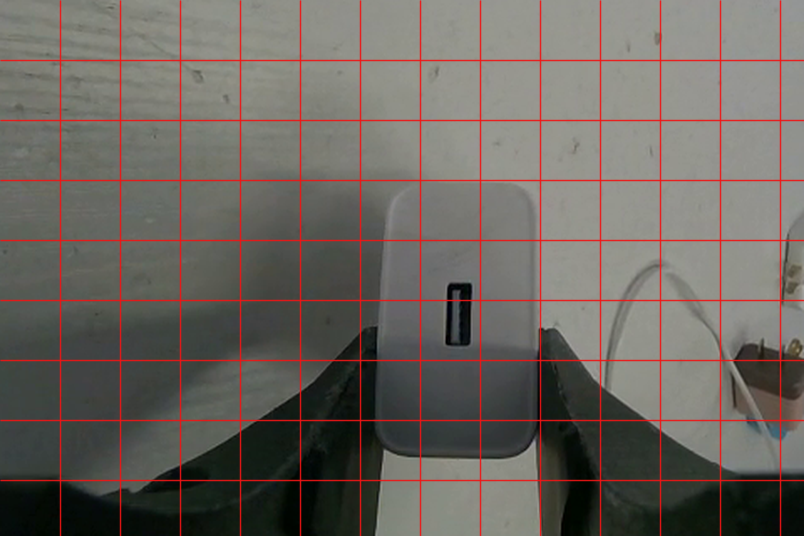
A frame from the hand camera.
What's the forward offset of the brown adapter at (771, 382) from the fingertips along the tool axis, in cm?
11.5 cm
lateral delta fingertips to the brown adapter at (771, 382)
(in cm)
17.6 cm right
